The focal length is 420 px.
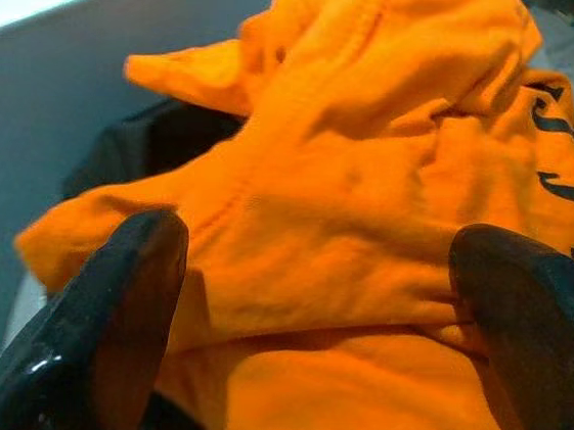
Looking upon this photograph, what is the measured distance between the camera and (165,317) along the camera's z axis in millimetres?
89

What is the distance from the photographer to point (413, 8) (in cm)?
13.0

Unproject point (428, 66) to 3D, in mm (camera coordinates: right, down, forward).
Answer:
(41, -43, 119)

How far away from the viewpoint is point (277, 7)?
15.1 centimetres

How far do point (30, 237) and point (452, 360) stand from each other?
128mm

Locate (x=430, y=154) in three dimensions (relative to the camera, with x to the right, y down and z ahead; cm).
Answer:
(4.1, -1.7, 11.7)

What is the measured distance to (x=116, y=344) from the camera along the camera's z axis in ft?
0.209

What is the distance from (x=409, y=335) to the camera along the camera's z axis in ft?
0.325

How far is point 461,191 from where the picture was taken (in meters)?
0.110

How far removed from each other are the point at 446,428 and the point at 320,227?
2.01 inches

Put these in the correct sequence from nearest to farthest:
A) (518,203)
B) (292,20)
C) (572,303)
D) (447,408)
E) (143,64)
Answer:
(572,303) → (447,408) → (518,203) → (292,20) → (143,64)

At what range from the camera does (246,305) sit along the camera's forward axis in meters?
0.099

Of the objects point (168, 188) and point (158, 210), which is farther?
point (168, 188)

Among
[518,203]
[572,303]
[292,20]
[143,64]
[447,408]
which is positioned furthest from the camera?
[143,64]

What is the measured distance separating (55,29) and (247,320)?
15.8cm

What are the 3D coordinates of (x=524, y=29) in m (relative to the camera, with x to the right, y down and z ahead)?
(0.081, -0.064, 0.138)

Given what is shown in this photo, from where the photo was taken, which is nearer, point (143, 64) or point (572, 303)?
point (572, 303)

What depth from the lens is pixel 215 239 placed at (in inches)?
4.20

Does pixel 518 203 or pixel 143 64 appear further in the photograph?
pixel 143 64

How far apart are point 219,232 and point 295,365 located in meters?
0.038

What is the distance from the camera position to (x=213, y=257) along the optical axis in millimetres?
105

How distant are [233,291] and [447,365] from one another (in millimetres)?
53

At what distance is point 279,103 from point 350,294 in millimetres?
61
